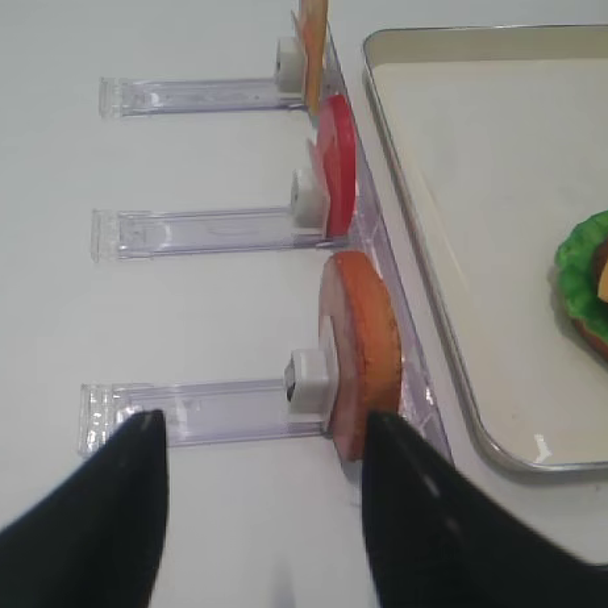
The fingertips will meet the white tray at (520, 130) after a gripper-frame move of 0.194 metres right, 0.002 metres up and 0.383 metres forward.
